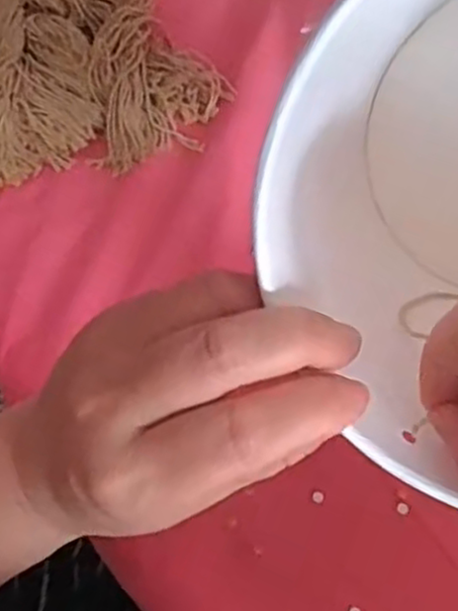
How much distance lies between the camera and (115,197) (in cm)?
42.5

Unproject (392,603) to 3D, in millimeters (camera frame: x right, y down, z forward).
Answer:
(71, 131, 317)

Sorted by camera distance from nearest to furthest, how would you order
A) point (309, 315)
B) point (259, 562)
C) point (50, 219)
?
point (309, 315) → point (259, 562) → point (50, 219)

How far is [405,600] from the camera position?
31.8 cm

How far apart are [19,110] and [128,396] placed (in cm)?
29.9

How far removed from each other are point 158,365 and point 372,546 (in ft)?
0.624

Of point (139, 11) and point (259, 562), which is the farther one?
point (139, 11)

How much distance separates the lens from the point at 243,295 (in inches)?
7.67

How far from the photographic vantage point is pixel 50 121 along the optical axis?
0.431m

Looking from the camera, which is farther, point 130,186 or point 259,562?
point 130,186

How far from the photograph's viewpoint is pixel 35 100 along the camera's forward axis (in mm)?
431

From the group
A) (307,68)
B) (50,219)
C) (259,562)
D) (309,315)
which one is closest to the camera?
(307,68)

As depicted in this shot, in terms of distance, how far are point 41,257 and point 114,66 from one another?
12.9cm

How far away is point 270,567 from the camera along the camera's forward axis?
324 millimetres

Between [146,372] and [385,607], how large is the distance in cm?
19.4

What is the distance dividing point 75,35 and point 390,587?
1.183ft

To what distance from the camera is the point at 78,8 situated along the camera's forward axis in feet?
1.499

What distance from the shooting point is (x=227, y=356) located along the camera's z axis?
178 millimetres

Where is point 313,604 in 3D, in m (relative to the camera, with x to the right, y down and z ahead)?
(0.037, 0.131, 0.316)

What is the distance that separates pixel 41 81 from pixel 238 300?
30.1 centimetres

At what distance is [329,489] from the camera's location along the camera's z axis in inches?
13.44

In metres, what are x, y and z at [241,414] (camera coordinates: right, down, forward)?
(0.003, 0.028, 0.181)

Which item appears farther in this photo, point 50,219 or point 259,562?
point 50,219
